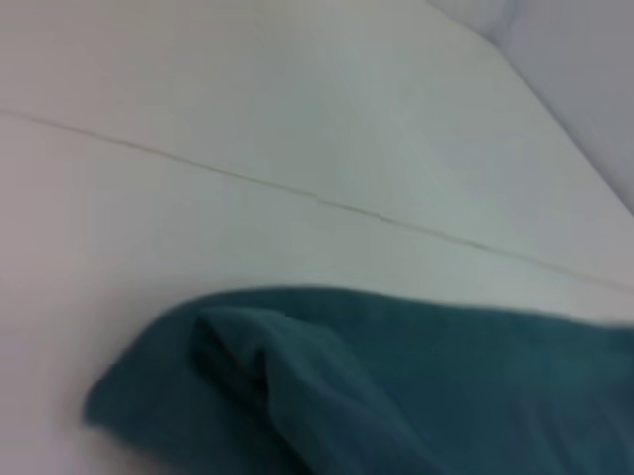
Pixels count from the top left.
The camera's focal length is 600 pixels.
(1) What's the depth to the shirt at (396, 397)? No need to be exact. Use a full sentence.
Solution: The distance between the lens and the shirt at (396, 397) is 12 in.
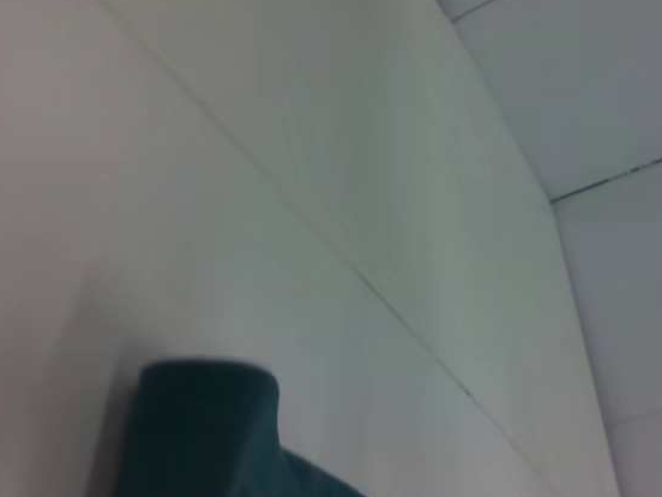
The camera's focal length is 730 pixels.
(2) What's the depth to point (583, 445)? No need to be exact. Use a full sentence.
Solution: The distance between the lens and point (583, 445) is 31 in.
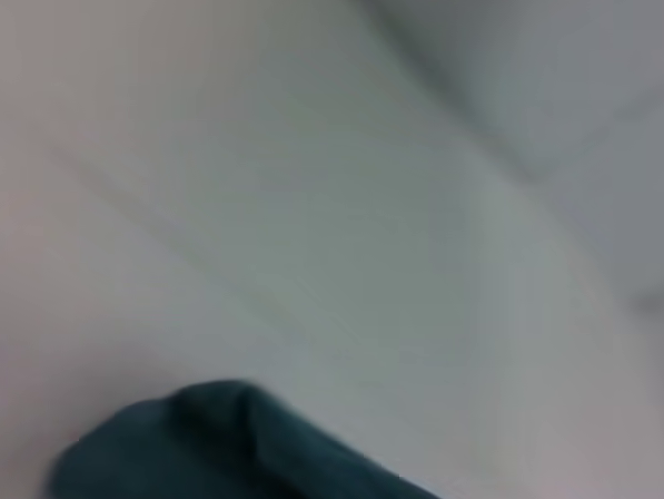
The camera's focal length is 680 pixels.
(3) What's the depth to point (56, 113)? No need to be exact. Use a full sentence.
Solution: The distance between the lens and point (56, 113) is 14 in.
